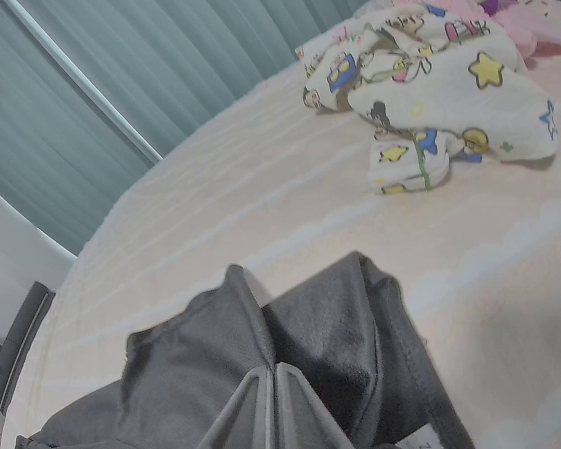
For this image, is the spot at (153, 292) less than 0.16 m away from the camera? No.
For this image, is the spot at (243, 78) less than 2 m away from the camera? Yes.
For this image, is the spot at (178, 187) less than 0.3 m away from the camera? No.
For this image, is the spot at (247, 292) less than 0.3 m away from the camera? Yes.
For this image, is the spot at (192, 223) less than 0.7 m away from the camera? Yes.
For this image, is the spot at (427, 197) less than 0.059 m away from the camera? No.
